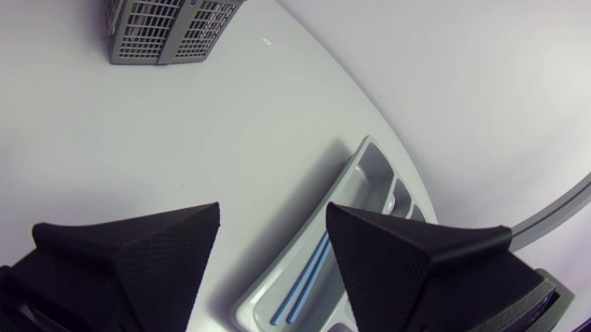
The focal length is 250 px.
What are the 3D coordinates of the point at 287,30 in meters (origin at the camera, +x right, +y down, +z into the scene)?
(-0.016, -0.349, 0.565)

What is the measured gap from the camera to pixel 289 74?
1.498 feet

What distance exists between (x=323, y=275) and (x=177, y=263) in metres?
0.242

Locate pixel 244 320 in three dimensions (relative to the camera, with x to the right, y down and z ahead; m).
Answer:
(-0.039, 0.128, 0.169)

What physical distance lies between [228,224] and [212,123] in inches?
4.91

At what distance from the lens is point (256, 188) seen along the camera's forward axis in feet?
0.926

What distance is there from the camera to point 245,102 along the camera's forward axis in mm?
337

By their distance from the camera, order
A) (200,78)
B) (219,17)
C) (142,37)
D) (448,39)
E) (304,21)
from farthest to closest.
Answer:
(304,21) > (448,39) > (200,78) > (219,17) > (142,37)

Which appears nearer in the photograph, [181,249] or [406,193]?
[181,249]

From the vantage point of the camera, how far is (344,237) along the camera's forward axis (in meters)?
0.096

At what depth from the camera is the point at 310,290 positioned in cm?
25.4

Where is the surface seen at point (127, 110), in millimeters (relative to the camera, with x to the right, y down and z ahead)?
(-177, -56, 211)

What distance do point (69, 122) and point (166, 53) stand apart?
144mm

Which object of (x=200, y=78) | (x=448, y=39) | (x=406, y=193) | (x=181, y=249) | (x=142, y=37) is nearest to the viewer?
(x=181, y=249)

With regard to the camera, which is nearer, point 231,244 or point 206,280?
point 206,280

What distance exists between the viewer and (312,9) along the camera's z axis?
2.102ft

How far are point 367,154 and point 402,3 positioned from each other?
0.472 metres

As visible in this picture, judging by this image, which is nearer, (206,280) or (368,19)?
(206,280)

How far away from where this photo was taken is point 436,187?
74.6cm

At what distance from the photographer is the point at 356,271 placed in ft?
0.282

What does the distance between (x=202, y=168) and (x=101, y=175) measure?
0.107 metres

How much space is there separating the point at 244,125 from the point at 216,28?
5.29 inches

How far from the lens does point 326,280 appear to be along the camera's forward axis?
0.894 feet
